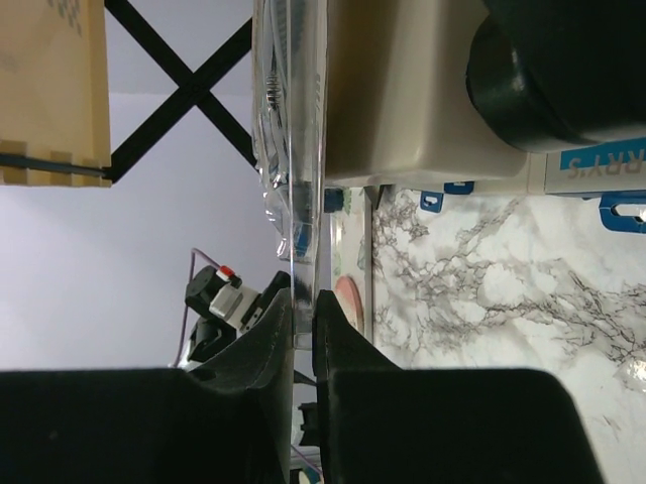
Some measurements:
1. Not the pixel distance, the real one: how far is the surface at (245, 108) from the surface at (50, 137)?
About 786 mm.
2. how far away is the surface at (211, 183) from the camera in this shot
About 1067 mm.
3. Measure the straight-line distance from the surface at (147, 198) to the surface at (74, 317).
About 361 mm.
4. What is the distance between the surface at (182, 329) and the surface at (211, 183), measured point to point?
About 399 mm.
5. How much farther away does the surface at (140, 215) sit than the surface at (50, 137)?
About 700 mm.
6. please estimate depth for the surface at (245, 108)
About 1071 mm.
7. How far does the camera sit from the surface at (182, 329)?
About 1051 mm.
8. please estimate depth for the surface at (74, 317)
About 1015 mm.
